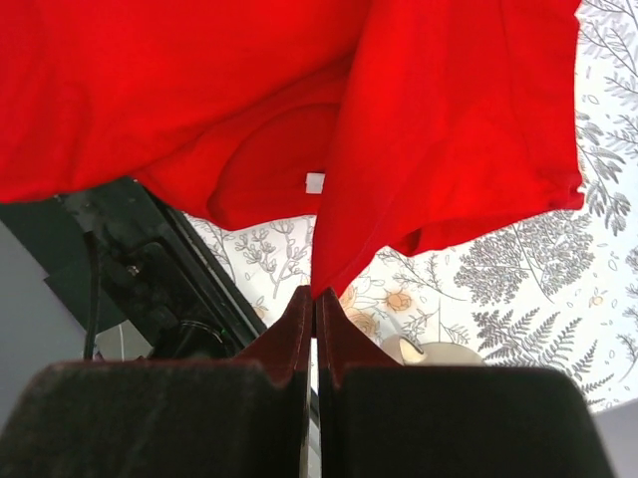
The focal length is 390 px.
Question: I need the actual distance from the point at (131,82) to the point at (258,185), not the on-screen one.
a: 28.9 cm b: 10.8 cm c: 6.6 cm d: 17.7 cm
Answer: b

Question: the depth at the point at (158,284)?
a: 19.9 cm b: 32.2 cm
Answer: b

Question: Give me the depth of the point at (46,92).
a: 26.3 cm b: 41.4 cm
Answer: a

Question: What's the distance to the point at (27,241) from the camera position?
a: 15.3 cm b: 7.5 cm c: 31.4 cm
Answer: c

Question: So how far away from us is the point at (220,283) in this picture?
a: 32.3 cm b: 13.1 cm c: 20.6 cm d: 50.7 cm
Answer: a

